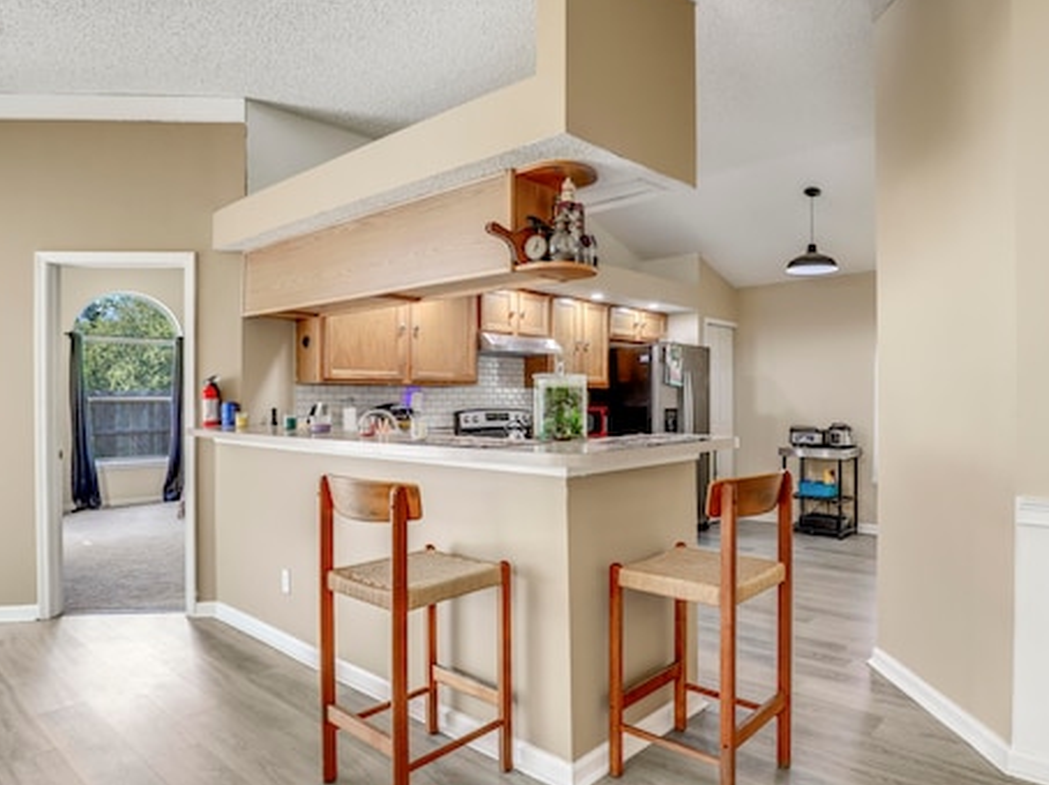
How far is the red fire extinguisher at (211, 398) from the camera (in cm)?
395.5
